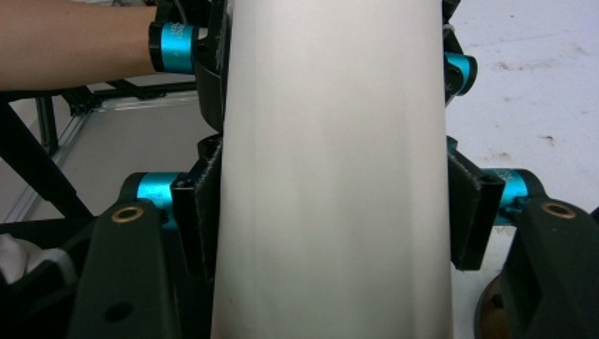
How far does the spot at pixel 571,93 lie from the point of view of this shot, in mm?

318 mm.

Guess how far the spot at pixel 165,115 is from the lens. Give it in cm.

137.7 cm.

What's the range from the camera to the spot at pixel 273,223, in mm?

72 mm.

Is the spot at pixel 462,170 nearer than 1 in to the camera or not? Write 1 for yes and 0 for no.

0

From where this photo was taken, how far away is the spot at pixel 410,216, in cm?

7.2 cm.

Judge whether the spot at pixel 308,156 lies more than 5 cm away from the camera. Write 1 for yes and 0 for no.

1

